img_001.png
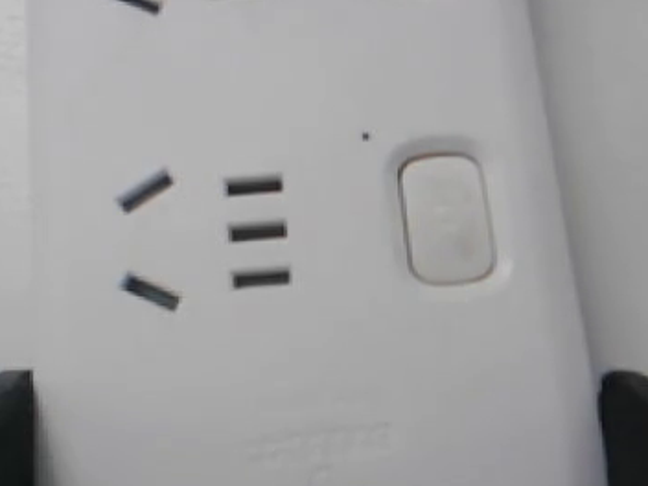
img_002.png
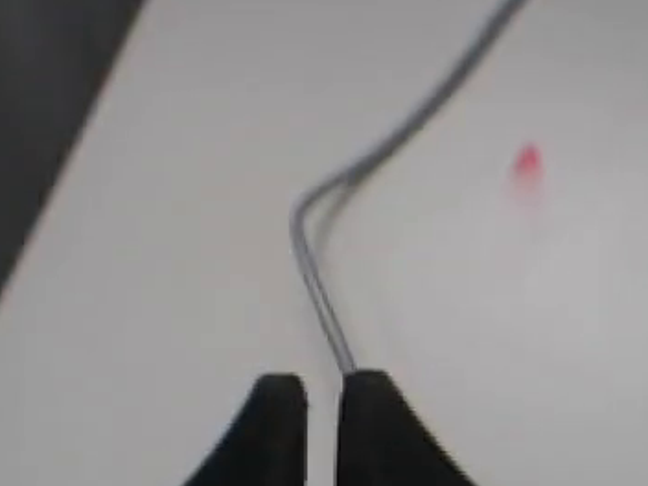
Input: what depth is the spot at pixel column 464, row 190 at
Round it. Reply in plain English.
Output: 43 centimetres.
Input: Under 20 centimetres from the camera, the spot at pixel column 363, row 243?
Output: No.
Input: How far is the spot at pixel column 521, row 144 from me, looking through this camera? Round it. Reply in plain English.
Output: Approximately 43 centimetres.
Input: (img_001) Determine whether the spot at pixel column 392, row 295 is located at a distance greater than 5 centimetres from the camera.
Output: Yes.
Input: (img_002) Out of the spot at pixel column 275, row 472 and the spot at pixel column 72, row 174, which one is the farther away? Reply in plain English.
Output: The spot at pixel column 72, row 174 lies farther out.
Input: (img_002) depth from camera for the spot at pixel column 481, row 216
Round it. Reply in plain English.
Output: Roughly 43 centimetres from the viewpoint.
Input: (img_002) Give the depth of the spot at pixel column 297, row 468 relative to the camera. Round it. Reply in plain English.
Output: Close to 9 centimetres.
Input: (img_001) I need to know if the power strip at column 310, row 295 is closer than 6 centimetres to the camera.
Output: No.
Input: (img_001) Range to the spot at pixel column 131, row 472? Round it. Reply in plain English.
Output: 10 centimetres, roughly.
